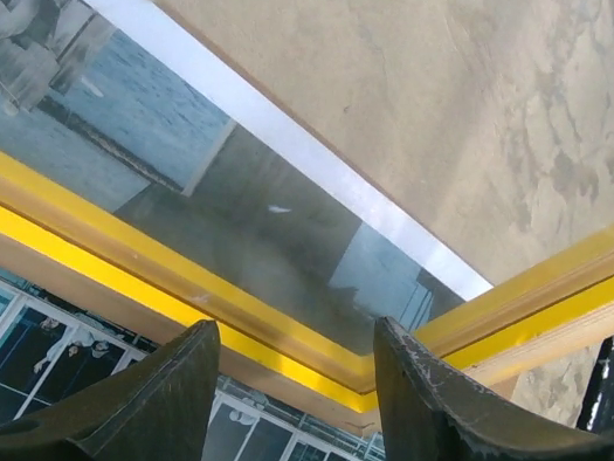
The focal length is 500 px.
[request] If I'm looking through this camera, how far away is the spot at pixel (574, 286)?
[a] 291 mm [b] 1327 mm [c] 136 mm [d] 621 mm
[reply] c
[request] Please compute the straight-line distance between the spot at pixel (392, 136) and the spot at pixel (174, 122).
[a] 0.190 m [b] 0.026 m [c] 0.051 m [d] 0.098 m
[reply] d
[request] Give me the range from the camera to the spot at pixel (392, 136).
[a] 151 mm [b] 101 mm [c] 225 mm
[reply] c
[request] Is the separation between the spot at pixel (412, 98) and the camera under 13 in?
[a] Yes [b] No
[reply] a
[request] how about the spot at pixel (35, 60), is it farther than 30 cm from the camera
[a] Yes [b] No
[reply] b
